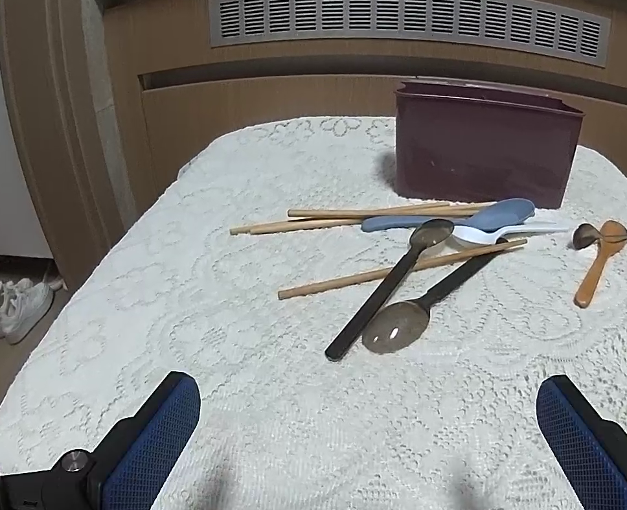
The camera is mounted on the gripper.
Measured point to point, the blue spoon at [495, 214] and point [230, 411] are 28 cm apart.
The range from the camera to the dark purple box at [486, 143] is 34 cm.
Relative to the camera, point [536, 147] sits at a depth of 33 cm.
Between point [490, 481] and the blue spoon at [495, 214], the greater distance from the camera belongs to the blue spoon at [495, 214].
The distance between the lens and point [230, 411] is 20 cm.
